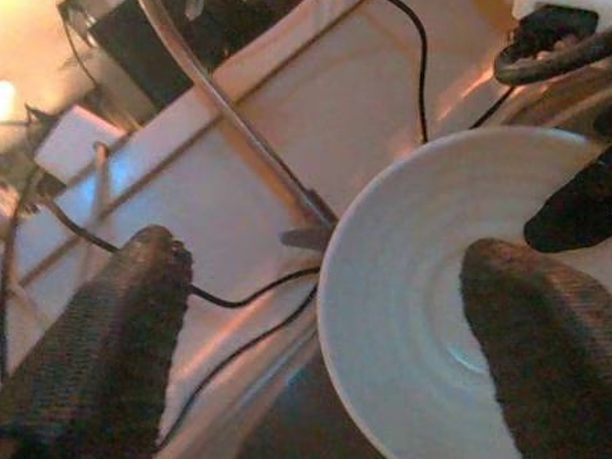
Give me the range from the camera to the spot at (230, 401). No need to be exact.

0.48 m

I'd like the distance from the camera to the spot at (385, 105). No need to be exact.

0.60 m

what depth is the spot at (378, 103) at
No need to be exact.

0.60 m

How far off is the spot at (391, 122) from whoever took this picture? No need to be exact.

0.61 m

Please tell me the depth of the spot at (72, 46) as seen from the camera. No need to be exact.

0.58 m

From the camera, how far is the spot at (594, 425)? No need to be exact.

0.07 m

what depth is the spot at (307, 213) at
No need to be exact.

0.53 m

